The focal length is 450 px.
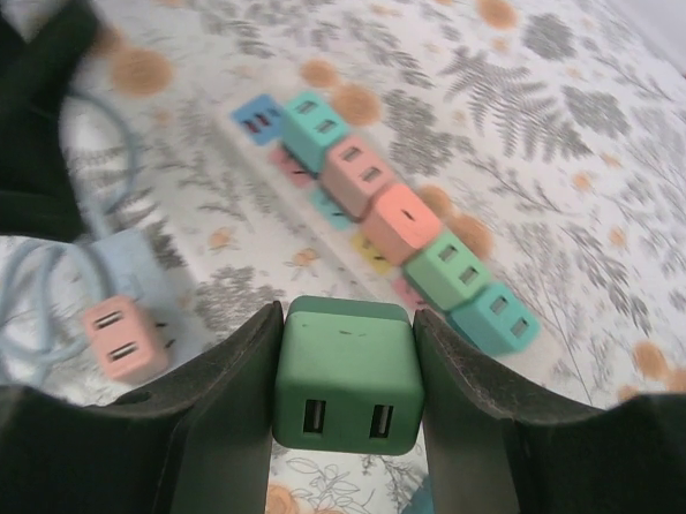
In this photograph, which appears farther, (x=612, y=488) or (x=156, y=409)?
(x=156, y=409)

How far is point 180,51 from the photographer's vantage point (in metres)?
0.37

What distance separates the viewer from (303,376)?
0.12 meters

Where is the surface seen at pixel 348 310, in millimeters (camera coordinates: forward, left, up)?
(143, -2, -17)

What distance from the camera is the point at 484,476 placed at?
68 millimetres

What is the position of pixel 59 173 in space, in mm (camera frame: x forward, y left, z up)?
(188, 117, 34)

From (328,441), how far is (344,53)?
1.187ft

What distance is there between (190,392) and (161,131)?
31.5cm

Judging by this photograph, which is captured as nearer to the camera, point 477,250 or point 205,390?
point 205,390

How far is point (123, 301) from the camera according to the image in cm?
23.6

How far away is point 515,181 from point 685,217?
17.2 cm

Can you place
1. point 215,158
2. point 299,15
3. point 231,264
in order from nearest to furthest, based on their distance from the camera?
point 231,264 < point 215,158 < point 299,15

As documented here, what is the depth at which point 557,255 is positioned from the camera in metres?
0.37

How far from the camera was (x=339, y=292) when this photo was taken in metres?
0.33

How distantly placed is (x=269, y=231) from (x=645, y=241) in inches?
12.90

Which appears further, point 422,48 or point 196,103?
point 422,48

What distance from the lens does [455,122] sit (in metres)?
0.40

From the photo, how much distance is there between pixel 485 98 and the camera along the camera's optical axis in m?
0.41

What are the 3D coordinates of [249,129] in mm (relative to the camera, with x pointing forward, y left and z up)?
(328, 67, 91)

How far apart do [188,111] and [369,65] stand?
0.16m

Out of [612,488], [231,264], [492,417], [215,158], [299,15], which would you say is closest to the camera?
[612,488]

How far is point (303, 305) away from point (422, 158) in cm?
26.9

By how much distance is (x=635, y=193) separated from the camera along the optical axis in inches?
16.07
